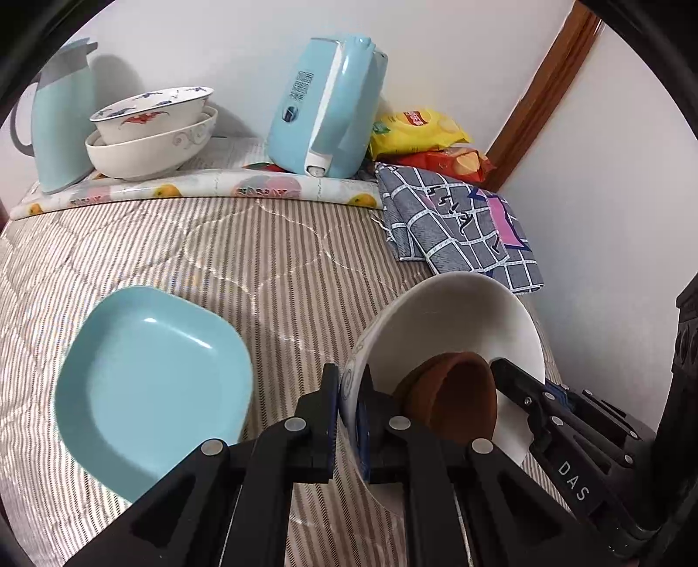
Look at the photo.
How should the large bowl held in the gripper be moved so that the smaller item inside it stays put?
Keep it as level as possible and move it slowly so the smaller item doesn't slide out.
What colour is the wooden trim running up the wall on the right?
The wooden trim is brown.
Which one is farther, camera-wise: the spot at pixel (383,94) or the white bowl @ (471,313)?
It's the spot at pixel (383,94).
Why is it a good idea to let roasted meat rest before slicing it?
Resting helps the meat hold on to its juices when it is cut.
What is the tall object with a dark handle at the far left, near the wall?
It is a pitcher.
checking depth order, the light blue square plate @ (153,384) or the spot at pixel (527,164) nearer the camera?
The light blue square plate @ (153,384).
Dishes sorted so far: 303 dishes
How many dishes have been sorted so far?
So far, 303 dishes have been sorted.
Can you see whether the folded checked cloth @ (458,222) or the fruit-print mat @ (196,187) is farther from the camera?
It would be the folded checked cloth.
